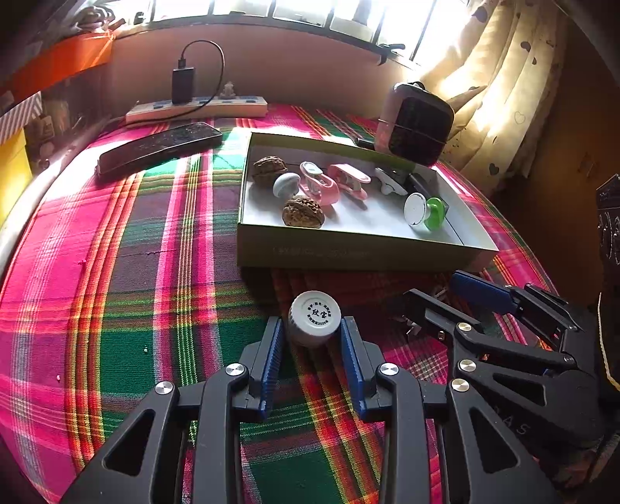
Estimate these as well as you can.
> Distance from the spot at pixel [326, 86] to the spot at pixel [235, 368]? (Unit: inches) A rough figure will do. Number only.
25
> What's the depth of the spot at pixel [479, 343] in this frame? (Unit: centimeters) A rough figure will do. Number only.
8
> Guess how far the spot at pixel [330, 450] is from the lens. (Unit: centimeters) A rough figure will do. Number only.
9
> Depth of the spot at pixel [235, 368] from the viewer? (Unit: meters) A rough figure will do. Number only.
0.08
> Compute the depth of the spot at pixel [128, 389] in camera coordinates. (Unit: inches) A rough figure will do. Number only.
3
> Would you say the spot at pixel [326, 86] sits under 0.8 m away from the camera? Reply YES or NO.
YES
